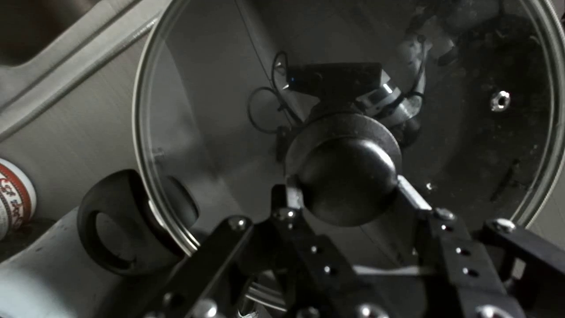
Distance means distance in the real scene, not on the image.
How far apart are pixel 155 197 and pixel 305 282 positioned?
16.8 centimetres

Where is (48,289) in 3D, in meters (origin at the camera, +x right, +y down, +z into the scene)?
(-0.155, 0.085, 0.214)

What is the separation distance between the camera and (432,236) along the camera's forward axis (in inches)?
4.47

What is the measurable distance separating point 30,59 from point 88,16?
0.079 m

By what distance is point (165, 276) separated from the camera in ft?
0.903

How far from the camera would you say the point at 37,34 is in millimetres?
304

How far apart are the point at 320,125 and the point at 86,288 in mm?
211

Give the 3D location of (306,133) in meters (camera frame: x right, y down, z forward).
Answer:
(0.012, -0.014, 0.170)

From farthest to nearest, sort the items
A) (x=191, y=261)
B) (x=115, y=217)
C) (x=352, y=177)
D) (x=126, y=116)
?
1. (x=126, y=116)
2. (x=115, y=217)
3. (x=352, y=177)
4. (x=191, y=261)

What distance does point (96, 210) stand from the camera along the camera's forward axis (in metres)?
0.260

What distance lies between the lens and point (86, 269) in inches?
9.70

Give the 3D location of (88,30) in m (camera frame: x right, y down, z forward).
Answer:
(-0.178, -0.119, 0.296)

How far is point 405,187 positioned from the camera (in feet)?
0.501

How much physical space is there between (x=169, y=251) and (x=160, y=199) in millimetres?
61

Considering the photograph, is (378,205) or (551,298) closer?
(551,298)

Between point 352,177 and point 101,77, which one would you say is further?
point 101,77

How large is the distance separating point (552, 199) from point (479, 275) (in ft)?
0.964

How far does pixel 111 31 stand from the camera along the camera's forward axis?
29.4cm

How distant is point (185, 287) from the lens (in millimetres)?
87

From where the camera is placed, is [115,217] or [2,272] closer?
[2,272]

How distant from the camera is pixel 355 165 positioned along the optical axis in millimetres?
154

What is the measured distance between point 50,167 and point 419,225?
0.379 meters

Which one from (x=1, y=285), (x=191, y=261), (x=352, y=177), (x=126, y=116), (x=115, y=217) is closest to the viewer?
(x=191, y=261)
